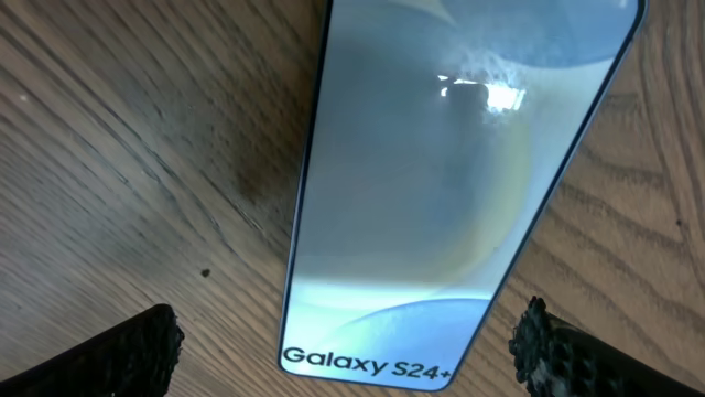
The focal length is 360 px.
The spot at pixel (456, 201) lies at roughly 4 in from the camera.
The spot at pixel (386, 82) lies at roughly 4 in from the camera.
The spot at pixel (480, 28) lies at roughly 3 in from the camera.
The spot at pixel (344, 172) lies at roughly 4 in from the camera.
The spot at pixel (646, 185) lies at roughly 5 in from the camera.
